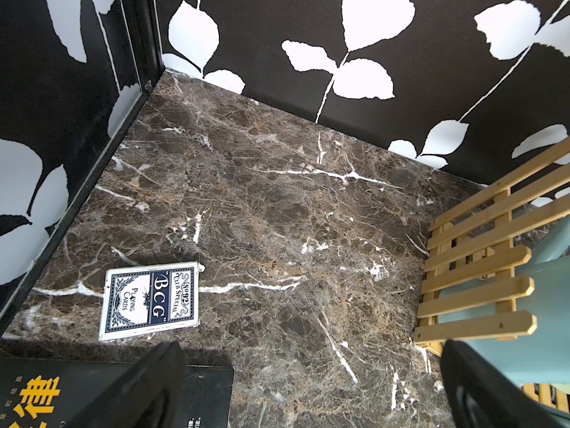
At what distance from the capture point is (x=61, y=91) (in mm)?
316

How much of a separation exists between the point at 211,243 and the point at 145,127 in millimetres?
192

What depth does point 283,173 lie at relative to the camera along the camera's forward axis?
436mm

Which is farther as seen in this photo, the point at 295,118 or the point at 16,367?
the point at 295,118

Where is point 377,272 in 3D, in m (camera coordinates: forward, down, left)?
(0.406, 0.083, -0.142)

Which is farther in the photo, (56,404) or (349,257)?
(349,257)

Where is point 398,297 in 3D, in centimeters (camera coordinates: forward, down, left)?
(39.7, 11.7, -17.2)

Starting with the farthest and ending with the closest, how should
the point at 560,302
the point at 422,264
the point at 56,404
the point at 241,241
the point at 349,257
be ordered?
1. the point at 422,264
2. the point at 349,257
3. the point at 241,241
4. the point at 56,404
5. the point at 560,302

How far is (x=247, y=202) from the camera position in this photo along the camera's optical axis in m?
0.400

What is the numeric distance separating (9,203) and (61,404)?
18.6 cm

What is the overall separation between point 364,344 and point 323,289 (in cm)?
8.4

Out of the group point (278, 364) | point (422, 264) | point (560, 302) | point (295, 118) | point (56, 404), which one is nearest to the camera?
point (560, 302)

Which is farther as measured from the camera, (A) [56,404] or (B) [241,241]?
(B) [241,241]

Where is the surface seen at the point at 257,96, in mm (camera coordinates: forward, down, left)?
(486, -199, 48)

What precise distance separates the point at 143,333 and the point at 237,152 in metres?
0.254

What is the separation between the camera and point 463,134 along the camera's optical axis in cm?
47.4

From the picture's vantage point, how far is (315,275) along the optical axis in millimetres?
380

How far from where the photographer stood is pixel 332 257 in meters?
0.398

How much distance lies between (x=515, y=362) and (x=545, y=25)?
0.392 m

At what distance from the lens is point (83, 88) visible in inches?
13.60

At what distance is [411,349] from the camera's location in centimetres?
37.0

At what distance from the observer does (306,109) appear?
49.2 cm
